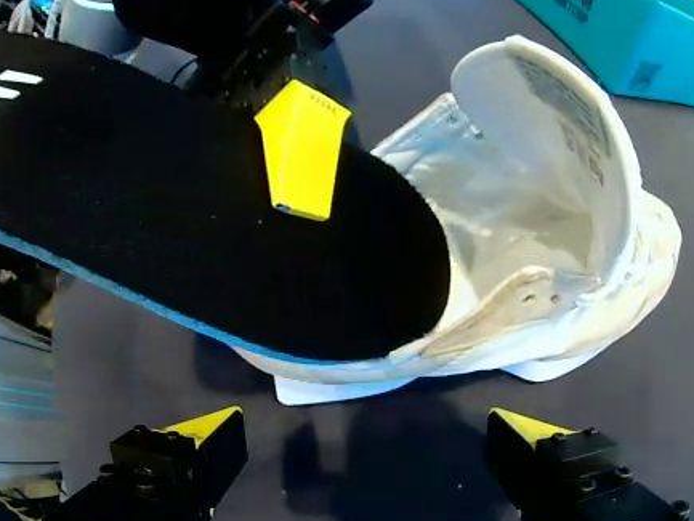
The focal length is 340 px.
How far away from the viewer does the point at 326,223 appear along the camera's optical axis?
0.103m

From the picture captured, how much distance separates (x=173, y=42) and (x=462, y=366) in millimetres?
198

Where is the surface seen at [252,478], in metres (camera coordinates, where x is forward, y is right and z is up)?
(0.177, -0.063, -0.137)

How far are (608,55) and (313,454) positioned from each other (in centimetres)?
46.5

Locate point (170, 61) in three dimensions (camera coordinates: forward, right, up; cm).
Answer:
(40.4, -27.5, 31.3)

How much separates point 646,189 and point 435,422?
0.274 m

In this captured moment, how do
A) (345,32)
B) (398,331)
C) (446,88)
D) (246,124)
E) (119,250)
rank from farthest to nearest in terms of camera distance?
(345,32) > (446,88) > (398,331) > (246,124) > (119,250)

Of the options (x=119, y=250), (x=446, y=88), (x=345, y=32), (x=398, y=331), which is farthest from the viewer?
(x=345, y=32)

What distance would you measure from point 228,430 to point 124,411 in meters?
0.193

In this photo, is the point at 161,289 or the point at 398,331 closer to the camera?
the point at 161,289

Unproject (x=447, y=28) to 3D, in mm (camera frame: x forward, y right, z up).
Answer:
(326, 115, 286)

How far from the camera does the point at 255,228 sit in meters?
0.086

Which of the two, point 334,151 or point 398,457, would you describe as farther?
point 398,457

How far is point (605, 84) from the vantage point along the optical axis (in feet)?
0.851

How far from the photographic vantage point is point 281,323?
8.4 cm

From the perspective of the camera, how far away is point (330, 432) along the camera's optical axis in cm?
18.3

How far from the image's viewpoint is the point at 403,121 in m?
0.267

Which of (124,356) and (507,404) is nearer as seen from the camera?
(507,404)

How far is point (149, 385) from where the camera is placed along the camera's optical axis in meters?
0.212

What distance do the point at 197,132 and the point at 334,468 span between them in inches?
7.35

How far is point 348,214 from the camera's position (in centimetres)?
11.0

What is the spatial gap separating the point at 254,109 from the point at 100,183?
60 millimetres

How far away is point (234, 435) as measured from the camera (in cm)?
9.7
